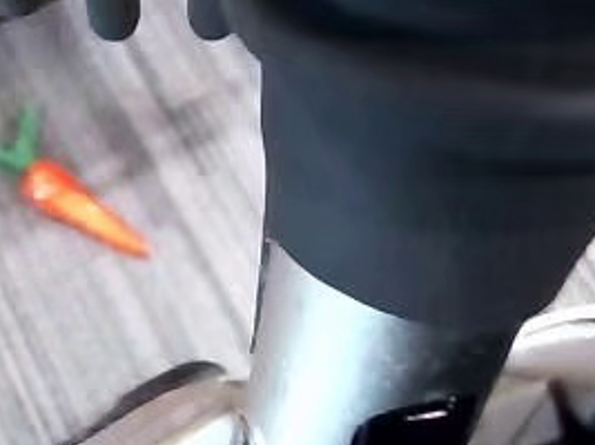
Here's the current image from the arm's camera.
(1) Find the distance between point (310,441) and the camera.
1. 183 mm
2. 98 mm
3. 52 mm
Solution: 2
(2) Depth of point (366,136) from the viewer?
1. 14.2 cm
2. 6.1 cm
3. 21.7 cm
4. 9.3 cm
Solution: 2
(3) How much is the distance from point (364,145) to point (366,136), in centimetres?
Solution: 0.1 cm
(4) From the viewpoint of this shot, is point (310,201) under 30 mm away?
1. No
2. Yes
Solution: 1
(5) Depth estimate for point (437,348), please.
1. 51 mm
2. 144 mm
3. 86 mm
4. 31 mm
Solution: 3
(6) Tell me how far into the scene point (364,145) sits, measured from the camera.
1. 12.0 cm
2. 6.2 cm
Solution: 2
